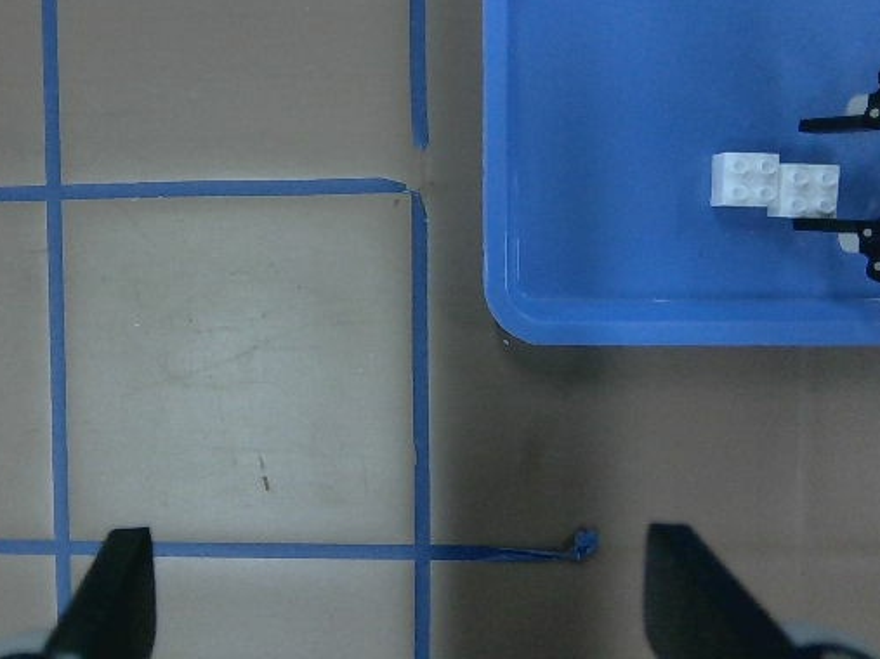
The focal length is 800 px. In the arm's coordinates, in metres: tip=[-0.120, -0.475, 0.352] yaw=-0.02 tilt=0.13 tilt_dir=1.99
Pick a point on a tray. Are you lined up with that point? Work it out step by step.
Tray: at (667, 33)
Spot straight below the gripper: (397, 337)
Gap right in the picture: about 0.171 m
Gap up in the picture: about 0.189 m
Picture right, in the arm's axes = (cos(yaw), sin(yaw)) = (cos(-0.02), sin(-0.02)) = (1.000, -0.020)
Picture up, in the arm's axes = (-sin(yaw), cos(yaw)) = (0.020, 1.000)
Move = gap right * picture right + gap up * picture up = 0.171 * (1.000, -0.020) + 0.189 * (0.020, 1.000) = (0.175, 0.186) m
Target = tip + move = (-0.120, -0.475) + (0.175, 0.186) = (0.055, -0.289) m
Length of the move = sqrt(0.175^2 + 0.186^2) = 0.255 m
Lined up (within 0.02 m)? 0.255 >= 0.02, so no
